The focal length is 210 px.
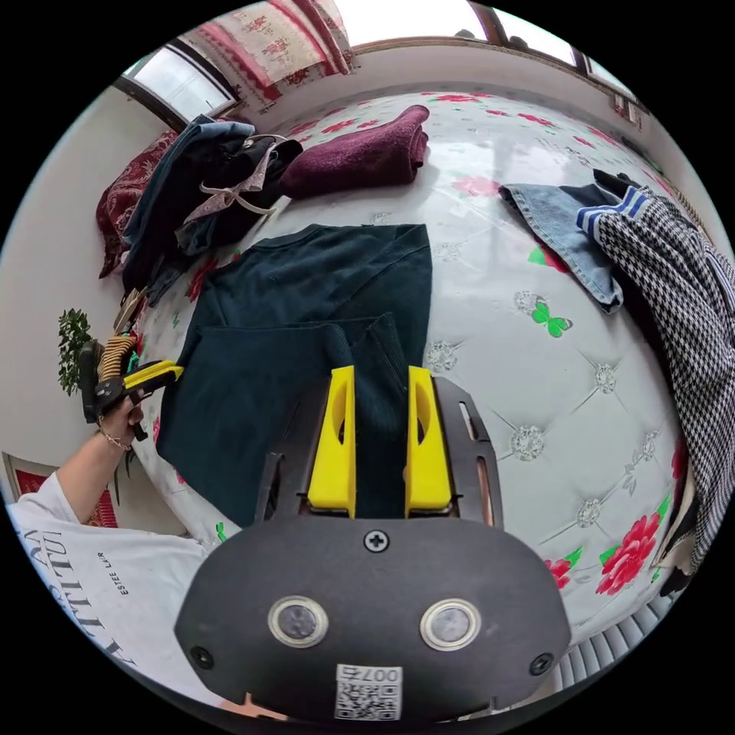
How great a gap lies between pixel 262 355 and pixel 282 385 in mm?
57

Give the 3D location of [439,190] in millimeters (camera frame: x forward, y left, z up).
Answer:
(263, -115, 301)

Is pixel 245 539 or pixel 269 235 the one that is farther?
pixel 269 235

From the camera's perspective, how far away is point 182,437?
29.3 centimetres

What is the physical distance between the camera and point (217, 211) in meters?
0.317

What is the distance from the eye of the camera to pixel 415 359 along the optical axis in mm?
202

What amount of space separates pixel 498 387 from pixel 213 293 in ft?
1.671

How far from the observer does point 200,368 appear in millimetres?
315

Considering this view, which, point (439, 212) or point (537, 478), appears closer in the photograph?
point (537, 478)

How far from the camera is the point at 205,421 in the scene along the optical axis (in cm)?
28.1

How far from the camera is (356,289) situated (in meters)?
0.243

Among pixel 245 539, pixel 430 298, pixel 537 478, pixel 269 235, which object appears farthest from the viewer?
pixel 269 235

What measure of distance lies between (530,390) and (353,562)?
212 millimetres

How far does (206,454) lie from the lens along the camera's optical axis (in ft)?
0.863

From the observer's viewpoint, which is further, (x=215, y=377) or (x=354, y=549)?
(x=215, y=377)

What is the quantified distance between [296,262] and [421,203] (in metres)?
0.218

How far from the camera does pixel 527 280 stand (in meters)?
0.197

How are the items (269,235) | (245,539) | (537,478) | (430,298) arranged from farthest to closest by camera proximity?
(269,235), (430,298), (537,478), (245,539)

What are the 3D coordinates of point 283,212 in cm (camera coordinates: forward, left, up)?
(38.0, 19.2, 36.5)

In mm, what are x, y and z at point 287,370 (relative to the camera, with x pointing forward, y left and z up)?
(251, 100, 6)

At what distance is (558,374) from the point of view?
0.553 feet

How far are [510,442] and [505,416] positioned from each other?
0.025 metres

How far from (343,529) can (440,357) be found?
7.46 inches
